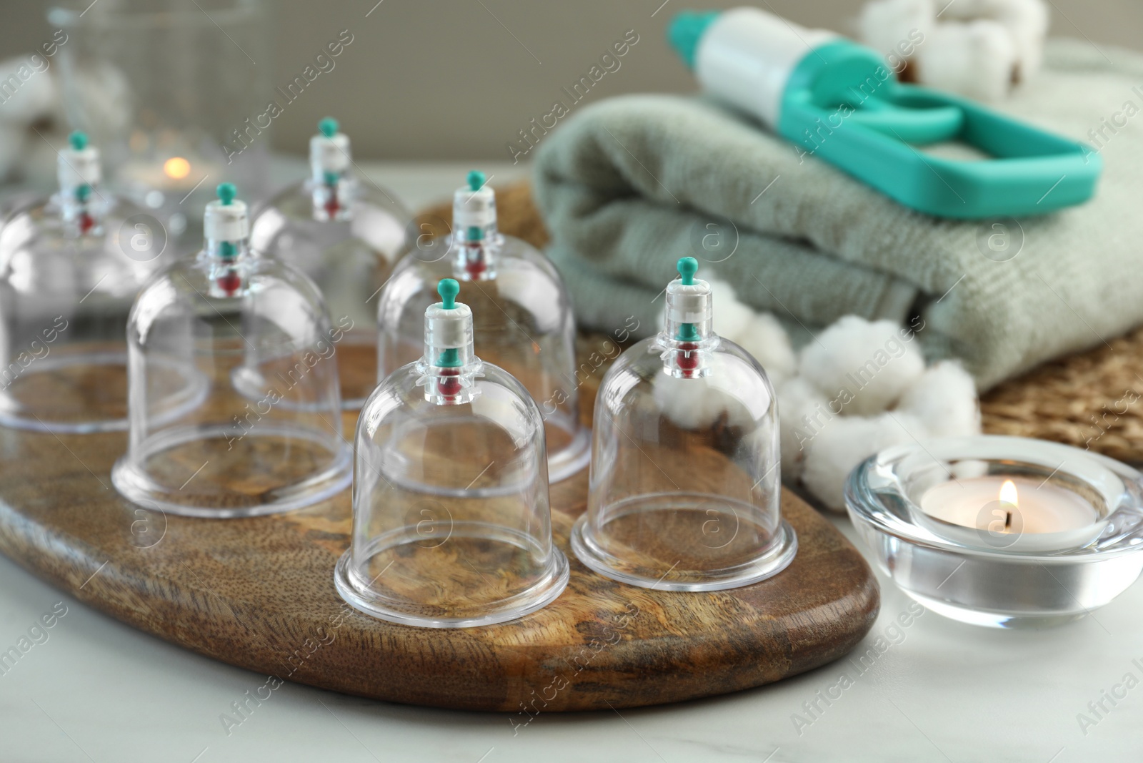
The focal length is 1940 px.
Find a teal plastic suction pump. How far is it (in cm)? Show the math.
Location: (880, 118)
Edge pixels: (668, 32), (1086, 200)
Size in pixels = sqrt((1086 - 668)^2 + (200 - 32)^2) = 450 px
Actual size ≈ 11.8 cm
Distance = focal length * actual size / size in pixels = 1940 * 11.8 / 450 = 50.9 cm
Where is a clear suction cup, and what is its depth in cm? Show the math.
Location: (451, 488)
Edge pixels: (448, 279), (451, 626)
Size in pixels = sqrt((451 - 448)^2 + (626 - 279)^2) = 347 px
Actual size ≈ 7.2 cm
Distance = focal length * actual size / size in pixels = 1940 * 7.2 / 347 = 40.3 cm
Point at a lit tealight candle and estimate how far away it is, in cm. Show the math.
Location: (1011, 515)
Edge pixels: (920, 503), (1106, 524)
Size in pixels = sqrt((1106 - 920)^2 + (524 - 503)^2) = 187 px
Actual size ≈ 3.9 cm
Distance = focal length * actual size / size in pixels = 1940 * 3.9 / 187 = 40.5 cm
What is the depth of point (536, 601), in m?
0.389
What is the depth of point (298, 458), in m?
0.451
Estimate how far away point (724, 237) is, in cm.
50.0
